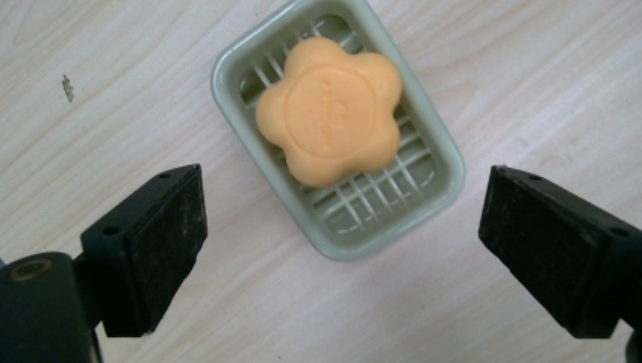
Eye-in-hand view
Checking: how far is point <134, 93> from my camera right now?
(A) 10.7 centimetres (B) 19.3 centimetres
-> (B) 19.3 centimetres
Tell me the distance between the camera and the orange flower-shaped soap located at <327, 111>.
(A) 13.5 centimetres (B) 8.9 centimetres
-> (A) 13.5 centimetres
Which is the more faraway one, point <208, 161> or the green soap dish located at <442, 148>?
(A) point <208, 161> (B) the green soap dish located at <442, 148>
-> (A) point <208, 161>
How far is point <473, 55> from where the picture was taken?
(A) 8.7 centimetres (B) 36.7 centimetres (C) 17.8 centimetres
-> (C) 17.8 centimetres
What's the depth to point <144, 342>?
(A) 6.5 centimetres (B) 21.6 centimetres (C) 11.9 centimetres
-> (B) 21.6 centimetres
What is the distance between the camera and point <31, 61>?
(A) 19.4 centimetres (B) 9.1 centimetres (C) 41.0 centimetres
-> (A) 19.4 centimetres
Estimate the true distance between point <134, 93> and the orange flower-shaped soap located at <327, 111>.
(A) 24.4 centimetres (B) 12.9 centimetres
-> (B) 12.9 centimetres
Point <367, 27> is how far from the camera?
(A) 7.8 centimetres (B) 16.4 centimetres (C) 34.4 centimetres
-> (B) 16.4 centimetres
